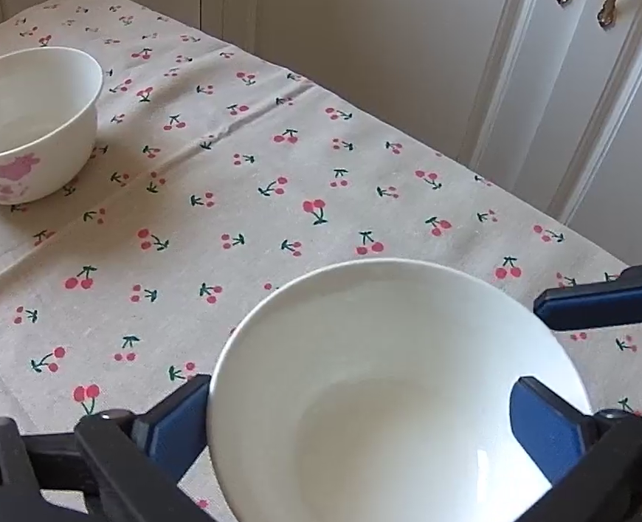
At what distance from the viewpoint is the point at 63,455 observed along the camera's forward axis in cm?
8.6

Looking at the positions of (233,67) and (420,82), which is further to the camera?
(420,82)

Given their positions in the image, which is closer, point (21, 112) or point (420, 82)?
point (21, 112)

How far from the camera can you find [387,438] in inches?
6.44

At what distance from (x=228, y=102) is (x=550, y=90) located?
0.457 m

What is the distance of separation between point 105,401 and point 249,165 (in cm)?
16.0

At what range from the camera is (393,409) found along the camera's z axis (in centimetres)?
16.9

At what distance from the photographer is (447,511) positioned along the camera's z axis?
14.9 cm

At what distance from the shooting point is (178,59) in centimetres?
38.9

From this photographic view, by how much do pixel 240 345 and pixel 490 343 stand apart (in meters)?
0.081

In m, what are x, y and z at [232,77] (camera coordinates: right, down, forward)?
(-0.066, -0.131, 0.380)

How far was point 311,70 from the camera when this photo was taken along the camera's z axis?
0.881 metres

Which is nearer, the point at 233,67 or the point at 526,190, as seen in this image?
the point at 233,67

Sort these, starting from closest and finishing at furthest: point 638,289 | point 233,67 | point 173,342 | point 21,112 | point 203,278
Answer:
1. point 638,289
2. point 173,342
3. point 203,278
4. point 21,112
5. point 233,67

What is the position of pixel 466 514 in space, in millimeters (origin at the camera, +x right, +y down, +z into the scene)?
(42, 75, 147)

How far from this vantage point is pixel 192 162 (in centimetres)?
31.5

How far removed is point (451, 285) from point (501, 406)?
42 millimetres

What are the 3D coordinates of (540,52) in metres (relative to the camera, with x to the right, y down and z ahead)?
(0.268, -0.259, 0.610)

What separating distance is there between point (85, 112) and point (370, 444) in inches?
8.45

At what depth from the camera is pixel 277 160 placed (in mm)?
322

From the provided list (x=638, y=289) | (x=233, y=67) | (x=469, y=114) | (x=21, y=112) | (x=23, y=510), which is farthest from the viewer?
(x=469, y=114)

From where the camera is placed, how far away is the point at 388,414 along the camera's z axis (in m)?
0.168
